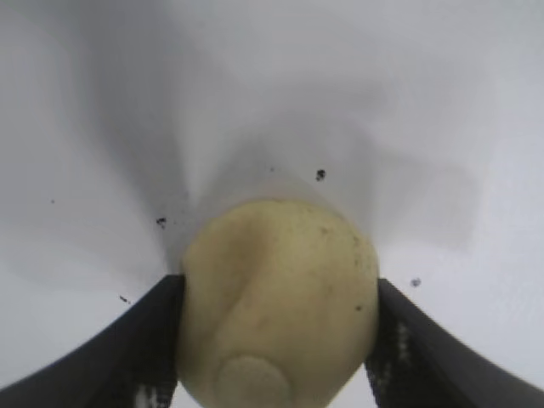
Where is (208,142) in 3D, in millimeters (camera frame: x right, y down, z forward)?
(-18, -14, 118)

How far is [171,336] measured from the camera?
109 mm

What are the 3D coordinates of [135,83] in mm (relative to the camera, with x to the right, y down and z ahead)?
(-36, -29, 114)

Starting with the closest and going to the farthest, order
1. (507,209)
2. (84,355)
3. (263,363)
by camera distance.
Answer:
(84,355) < (263,363) < (507,209)

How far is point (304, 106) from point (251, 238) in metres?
0.037

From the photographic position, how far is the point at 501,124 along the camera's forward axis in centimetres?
11.4

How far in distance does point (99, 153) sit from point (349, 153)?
69 millimetres

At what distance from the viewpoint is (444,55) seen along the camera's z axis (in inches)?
4.31

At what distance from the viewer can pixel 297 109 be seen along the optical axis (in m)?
0.115

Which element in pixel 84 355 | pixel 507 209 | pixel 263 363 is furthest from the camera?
pixel 507 209

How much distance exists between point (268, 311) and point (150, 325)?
2.6cm

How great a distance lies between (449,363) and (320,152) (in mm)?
60

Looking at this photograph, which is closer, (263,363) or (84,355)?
(84,355)

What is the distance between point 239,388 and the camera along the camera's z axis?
100 millimetres

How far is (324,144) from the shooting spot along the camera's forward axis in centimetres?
11.7

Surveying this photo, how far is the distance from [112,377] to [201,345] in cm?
3.4

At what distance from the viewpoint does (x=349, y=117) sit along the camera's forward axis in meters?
0.115

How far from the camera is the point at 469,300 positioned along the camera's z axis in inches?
5.17

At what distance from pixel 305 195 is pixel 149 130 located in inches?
1.82

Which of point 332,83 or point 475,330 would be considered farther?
point 475,330

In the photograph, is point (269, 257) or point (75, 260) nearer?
point (269, 257)

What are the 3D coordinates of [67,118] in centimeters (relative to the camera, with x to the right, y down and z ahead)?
(-5.6, -2.0, 11.8)

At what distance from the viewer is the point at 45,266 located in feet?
0.435
